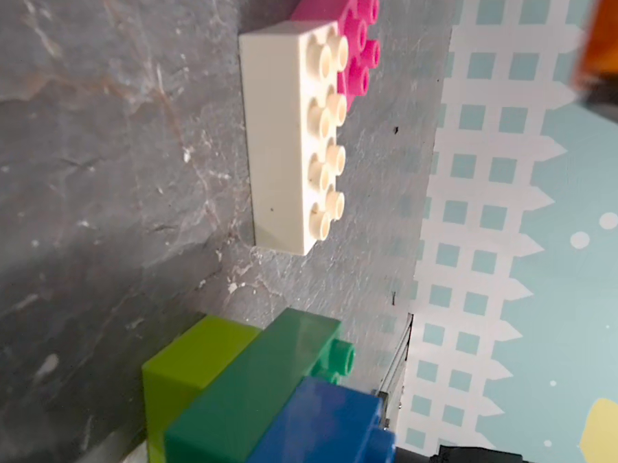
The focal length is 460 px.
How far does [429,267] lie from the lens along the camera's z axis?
2.261 feet

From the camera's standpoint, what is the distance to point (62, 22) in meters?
0.08

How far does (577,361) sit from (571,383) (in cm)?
3.2

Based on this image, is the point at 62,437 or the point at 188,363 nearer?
the point at 62,437

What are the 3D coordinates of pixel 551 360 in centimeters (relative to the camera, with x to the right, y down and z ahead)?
(33.1, 16.9, 64.6)

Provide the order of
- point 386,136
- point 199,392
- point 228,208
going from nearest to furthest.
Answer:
point 199,392
point 228,208
point 386,136

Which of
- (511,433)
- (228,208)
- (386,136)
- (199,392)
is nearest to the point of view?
(199,392)

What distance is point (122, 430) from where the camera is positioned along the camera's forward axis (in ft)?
0.34

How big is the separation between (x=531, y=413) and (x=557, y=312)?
0.15 m

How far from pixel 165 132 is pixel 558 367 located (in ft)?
2.24

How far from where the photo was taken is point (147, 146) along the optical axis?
0.10 metres

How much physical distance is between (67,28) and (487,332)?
0.68 metres

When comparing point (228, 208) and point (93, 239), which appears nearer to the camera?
point (93, 239)

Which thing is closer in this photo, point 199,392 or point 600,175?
point 199,392

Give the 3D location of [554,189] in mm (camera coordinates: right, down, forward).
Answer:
(309, -46, 618)

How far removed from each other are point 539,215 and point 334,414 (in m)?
0.60

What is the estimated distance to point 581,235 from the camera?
0.61m

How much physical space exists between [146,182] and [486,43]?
0.62 metres

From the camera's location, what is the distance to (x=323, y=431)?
10.4 centimetres

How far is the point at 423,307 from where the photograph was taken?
701mm

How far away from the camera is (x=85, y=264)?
0.09 meters

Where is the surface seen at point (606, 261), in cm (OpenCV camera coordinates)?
(37.1, 4.0, 60.7)

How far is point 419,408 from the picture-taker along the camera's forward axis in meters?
0.72
